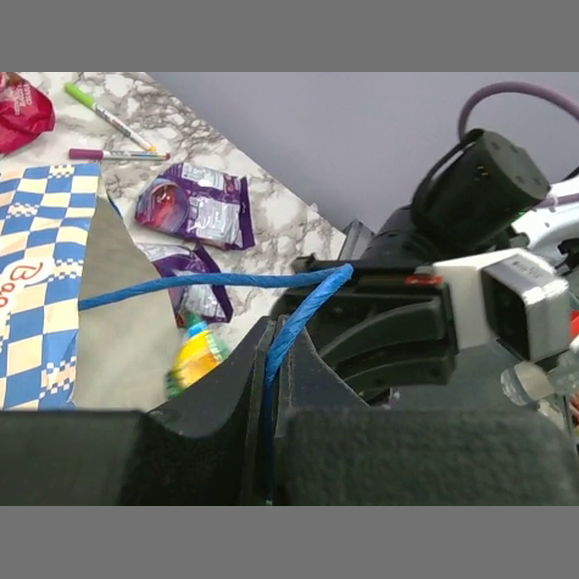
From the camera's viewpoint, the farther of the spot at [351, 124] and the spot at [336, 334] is the spot at [351, 124].
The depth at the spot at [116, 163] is 62.3 centimeters.
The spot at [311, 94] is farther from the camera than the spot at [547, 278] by 51.5 centimeters.
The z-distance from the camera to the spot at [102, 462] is 3.2 centimeters.
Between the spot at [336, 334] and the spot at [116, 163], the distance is 47.2 centimeters.
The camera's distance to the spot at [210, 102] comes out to 79.7 centimeters.
